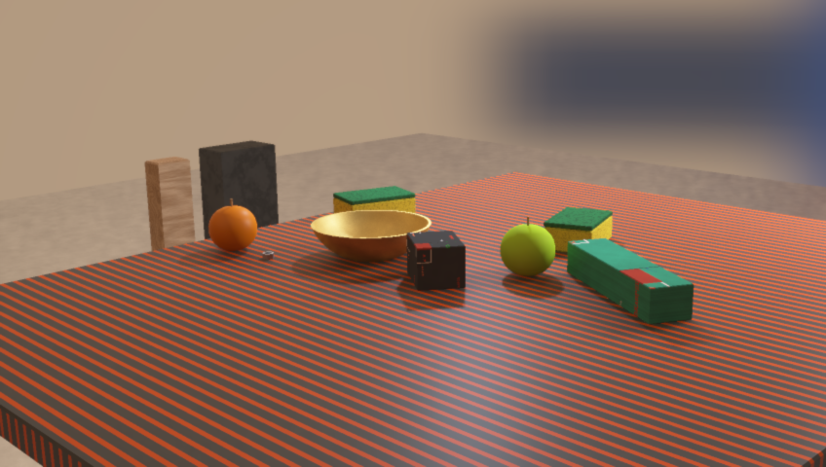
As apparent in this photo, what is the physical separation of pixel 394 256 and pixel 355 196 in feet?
0.79

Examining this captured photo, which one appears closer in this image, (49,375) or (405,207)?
(49,375)

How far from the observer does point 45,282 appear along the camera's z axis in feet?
3.73

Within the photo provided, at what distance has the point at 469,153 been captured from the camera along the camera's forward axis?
6715 millimetres

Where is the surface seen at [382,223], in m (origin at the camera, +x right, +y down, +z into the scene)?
(-0.039, -0.013, 1.287)

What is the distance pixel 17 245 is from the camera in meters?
4.50

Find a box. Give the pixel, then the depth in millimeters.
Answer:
(630, 281), 1001 millimeters

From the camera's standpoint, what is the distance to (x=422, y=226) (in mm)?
1247

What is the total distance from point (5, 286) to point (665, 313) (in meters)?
0.71

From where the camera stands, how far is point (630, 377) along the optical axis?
0.84 m

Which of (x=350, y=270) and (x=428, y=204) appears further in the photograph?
(x=428, y=204)

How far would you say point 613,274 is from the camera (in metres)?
1.04

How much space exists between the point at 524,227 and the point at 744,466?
476mm

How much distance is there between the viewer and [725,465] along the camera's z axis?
0.69 meters

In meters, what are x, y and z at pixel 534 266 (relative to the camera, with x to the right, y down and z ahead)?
(0.133, 0.036, 1.112)

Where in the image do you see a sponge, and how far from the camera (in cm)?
(579, 226), 121.6 cm

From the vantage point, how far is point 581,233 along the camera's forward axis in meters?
1.22

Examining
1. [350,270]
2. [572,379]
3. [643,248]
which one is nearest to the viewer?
[572,379]

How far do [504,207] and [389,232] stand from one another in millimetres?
259
